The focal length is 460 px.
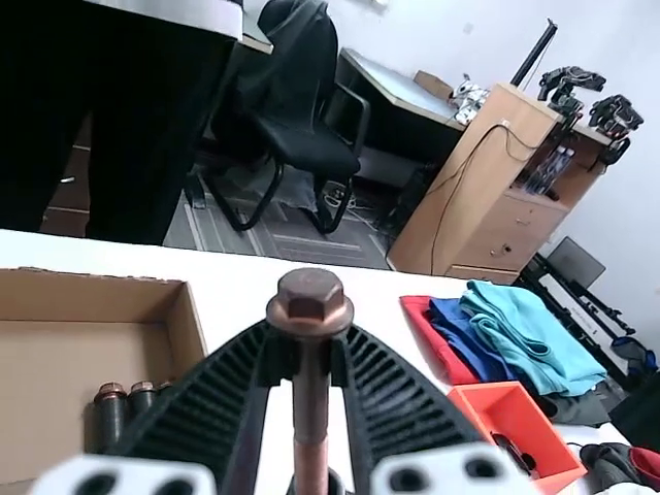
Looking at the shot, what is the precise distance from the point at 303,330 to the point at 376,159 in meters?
2.381

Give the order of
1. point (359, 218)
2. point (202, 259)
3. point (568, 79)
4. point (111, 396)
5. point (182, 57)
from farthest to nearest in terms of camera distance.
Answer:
point (359, 218) → point (568, 79) → point (182, 57) → point (202, 259) → point (111, 396)

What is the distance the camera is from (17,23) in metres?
0.588

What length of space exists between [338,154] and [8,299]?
1.564 metres

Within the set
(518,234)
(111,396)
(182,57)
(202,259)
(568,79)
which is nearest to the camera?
(111,396)

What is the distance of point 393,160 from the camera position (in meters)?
2.472

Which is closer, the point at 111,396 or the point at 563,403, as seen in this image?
the point at 111,396

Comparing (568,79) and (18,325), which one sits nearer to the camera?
(18,325)

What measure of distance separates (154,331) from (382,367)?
1.087ft

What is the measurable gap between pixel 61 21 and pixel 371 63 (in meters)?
1.780

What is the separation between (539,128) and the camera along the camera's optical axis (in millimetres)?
1639

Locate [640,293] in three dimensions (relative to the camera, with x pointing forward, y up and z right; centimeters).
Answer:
(229.9, -22.8, 152.9)

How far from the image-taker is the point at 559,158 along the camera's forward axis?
1840 millimetres

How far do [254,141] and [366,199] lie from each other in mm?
809

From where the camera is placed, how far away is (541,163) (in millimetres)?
1840

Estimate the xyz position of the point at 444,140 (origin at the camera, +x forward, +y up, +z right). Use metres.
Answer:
(2.452, 0.559, 0.603)

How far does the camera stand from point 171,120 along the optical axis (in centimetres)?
76.8

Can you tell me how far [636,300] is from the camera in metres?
2.311

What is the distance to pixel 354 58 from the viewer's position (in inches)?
81.88

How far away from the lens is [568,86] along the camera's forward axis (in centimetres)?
170.5

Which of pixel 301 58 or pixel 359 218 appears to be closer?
pixel 301 58

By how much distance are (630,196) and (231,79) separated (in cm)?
205.0

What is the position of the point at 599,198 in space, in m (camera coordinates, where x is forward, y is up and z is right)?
(2.510, 0.261, 1.445)
